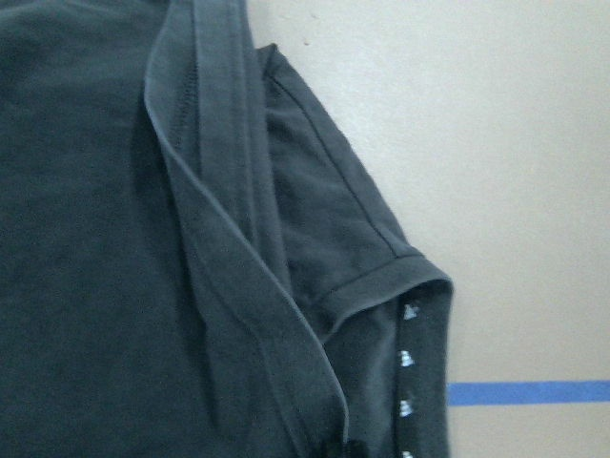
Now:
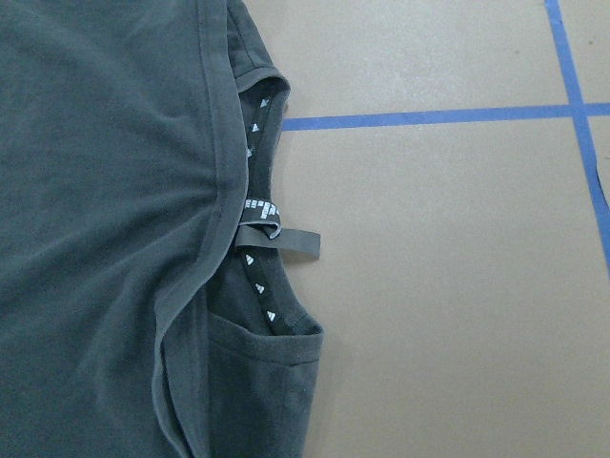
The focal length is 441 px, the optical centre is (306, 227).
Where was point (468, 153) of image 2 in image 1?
out of view
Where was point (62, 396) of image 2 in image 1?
out of view
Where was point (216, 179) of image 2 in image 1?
out of view
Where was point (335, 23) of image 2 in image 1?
[578, 218]
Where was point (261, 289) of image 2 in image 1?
out of view
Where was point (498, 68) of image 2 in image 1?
out of view
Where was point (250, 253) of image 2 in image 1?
out of view
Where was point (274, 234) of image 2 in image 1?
out of view
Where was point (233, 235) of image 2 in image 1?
out of view
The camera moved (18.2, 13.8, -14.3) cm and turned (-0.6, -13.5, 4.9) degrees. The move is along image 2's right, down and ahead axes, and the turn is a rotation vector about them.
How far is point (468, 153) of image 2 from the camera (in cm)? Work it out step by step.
Same point in image 1: out of view, so can't triangulate
Estimated depth ≈ 30.4 cm
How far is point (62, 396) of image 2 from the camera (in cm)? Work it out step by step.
Same point in image 1: out of view, so can't triangulate
Estimated depth ≈ 26.2 cm
